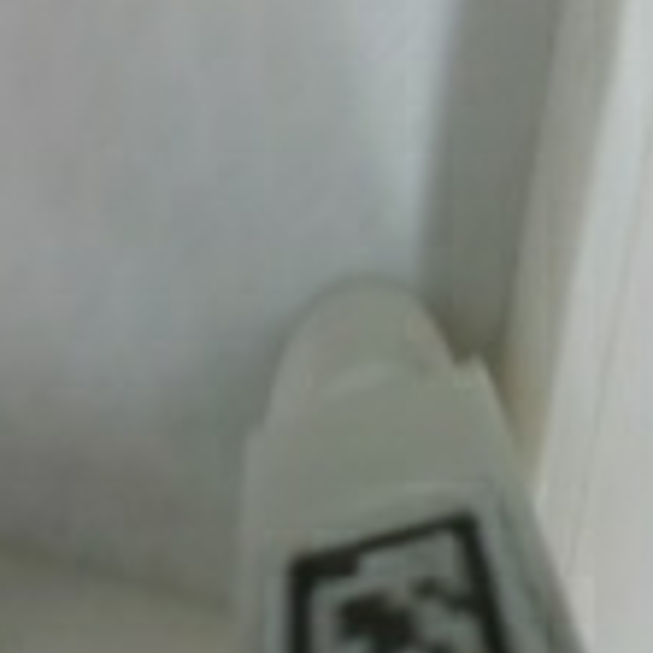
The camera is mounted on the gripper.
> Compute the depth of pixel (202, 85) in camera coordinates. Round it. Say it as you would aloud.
fourteen centimetres
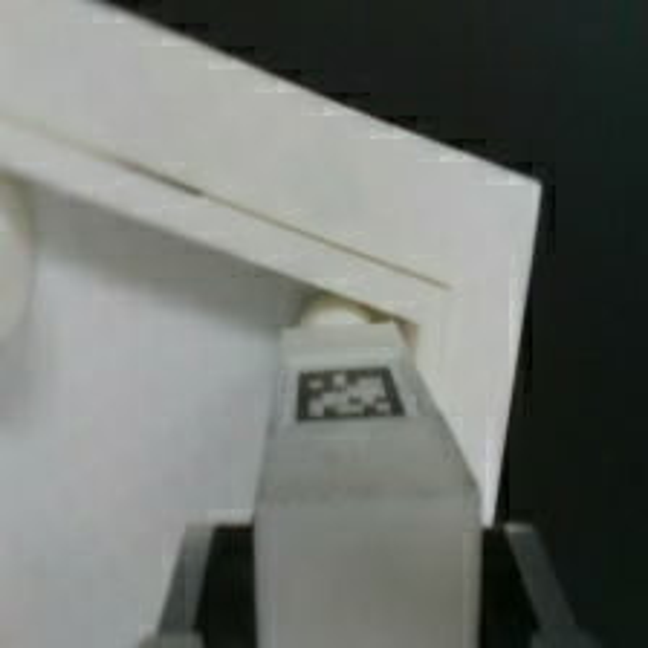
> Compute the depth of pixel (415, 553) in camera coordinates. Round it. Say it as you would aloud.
six centimetres
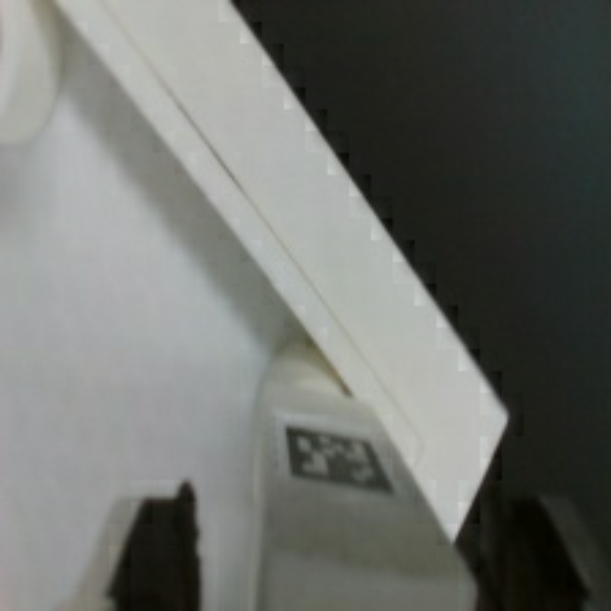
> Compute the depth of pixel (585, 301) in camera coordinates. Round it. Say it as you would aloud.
seventeen centimetres
